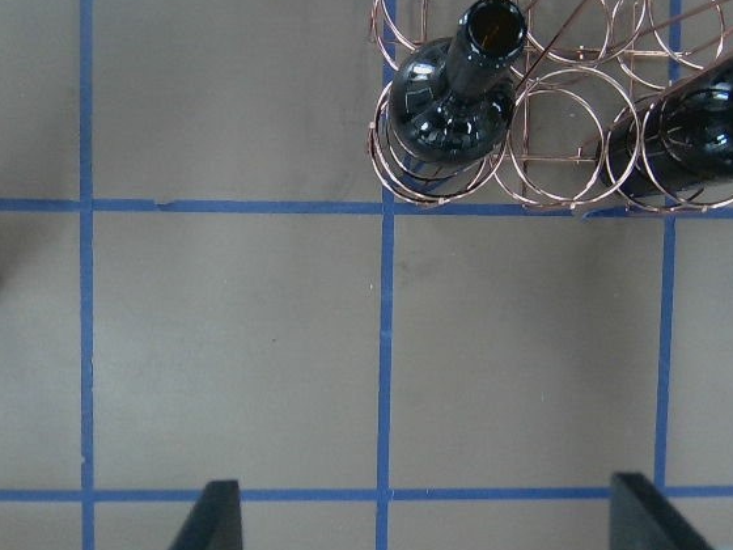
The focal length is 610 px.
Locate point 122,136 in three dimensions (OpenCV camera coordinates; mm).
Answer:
(-197, -111, 490)

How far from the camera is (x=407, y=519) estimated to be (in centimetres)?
51.7

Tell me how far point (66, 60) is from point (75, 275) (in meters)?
0.172

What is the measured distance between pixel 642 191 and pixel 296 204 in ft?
0.878

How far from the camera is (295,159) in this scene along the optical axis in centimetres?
49.3

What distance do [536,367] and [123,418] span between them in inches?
13.62

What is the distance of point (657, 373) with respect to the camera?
1.678 ft

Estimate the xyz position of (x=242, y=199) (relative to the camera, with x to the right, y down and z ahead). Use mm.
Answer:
(-101, -62, 495)

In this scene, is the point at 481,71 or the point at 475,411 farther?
the point at 475,411

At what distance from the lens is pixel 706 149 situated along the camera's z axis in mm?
345

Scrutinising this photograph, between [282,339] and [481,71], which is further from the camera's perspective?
[282,339]

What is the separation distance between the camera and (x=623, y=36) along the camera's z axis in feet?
1.612

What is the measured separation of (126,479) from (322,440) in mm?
166

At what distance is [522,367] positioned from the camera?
0.509m

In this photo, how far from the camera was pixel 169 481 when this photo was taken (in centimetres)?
51.2

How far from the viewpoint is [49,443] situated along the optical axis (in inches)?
19.97

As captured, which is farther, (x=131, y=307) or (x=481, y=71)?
(x=131, y=307)

